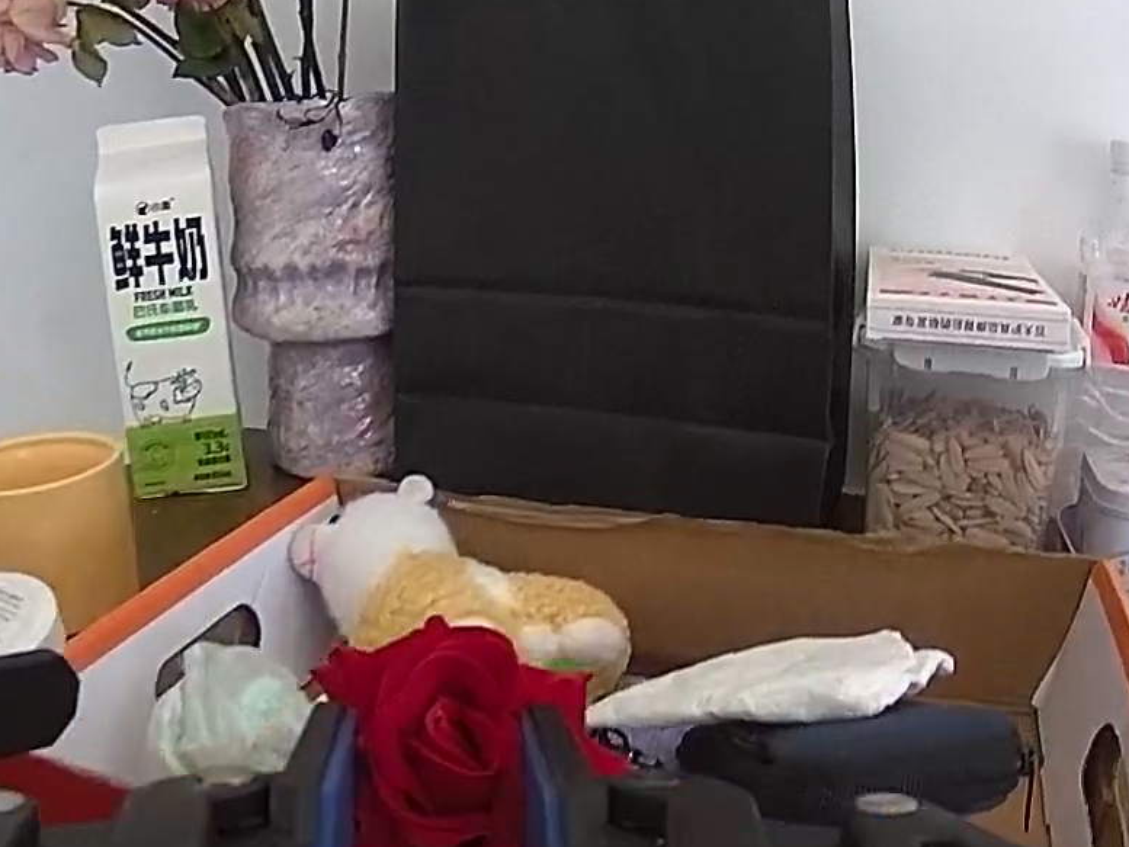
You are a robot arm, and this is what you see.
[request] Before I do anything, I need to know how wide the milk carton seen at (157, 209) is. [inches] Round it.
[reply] Roughly 3 in.
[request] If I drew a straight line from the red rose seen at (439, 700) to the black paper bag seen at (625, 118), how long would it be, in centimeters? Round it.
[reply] Around 46 cm, point to point.
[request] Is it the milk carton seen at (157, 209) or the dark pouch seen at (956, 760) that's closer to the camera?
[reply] Should be the dark pouch.
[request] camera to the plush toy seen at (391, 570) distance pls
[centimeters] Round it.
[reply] Close to 39 cm.
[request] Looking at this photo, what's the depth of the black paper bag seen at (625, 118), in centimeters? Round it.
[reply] It's roughly 53 cm from the lens.
